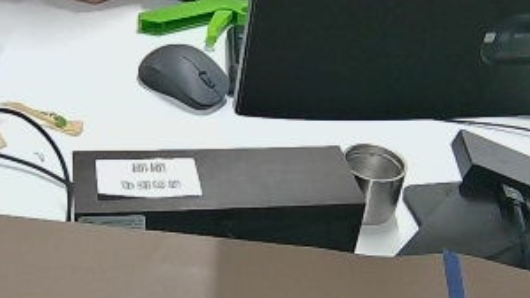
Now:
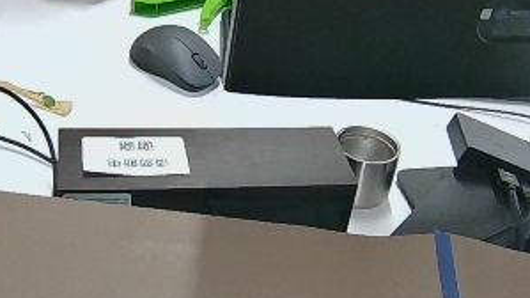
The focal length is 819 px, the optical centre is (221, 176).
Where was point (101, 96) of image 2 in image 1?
[112, 114]
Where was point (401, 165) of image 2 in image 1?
[407, 182]
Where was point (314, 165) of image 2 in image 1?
[323, 185]
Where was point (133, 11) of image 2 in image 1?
[140, 29]
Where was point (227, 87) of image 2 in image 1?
[239, 111]
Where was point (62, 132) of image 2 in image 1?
[77, 154]
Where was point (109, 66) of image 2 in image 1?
[118, 84]
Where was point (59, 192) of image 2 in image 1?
[74, 215]
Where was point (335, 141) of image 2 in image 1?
[343, 159]
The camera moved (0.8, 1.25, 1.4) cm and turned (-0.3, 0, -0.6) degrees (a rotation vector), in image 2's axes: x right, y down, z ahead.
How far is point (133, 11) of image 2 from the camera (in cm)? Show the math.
Match in image 1: (140, 29)
Lens distortion: small
With the camera's turn undone = (140, 29) rotated by (0.3, 0, 0.6) degrees = (141, 24)
Disparity in y = 24 - 11 = 13 px
Pixels from centre = 24 - 176 = -152 px
Depth = (focal length · move down - pixels from centre · move ahead) / disparity = (819 · 1.25 - (-152) · 1.4) / 13 = (1023.75 - (-212.8)) / 13 = 1236.55 / 13 = 95.1 cm
